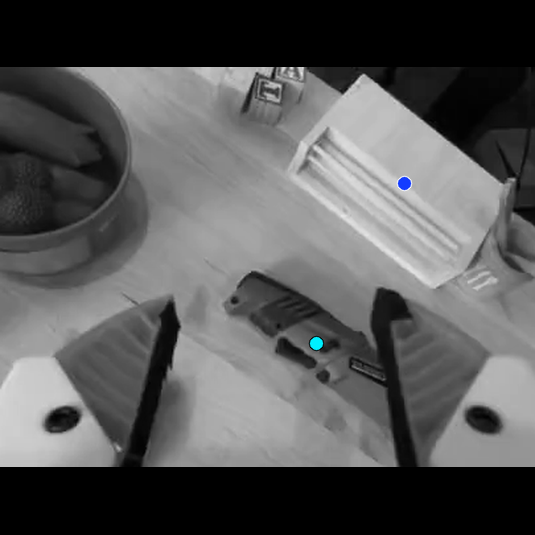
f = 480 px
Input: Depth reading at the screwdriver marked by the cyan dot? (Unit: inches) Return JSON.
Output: {"answer_in": 15.9}
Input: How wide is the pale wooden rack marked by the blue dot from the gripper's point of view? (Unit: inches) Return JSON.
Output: {"answer_in": 5.4}
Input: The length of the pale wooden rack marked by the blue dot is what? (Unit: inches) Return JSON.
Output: {"answer_in": 7.9}
